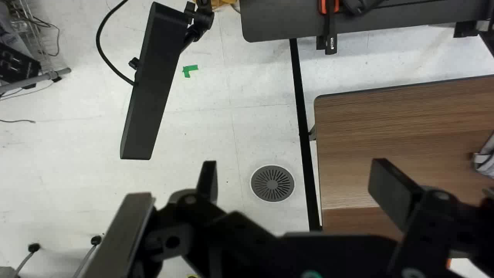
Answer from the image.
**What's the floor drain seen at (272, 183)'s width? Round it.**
roughly 10 inches

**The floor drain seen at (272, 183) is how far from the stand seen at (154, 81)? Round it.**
Estimated: 55 inches.

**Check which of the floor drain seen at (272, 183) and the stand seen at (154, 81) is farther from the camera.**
The floor drain lies farther out.

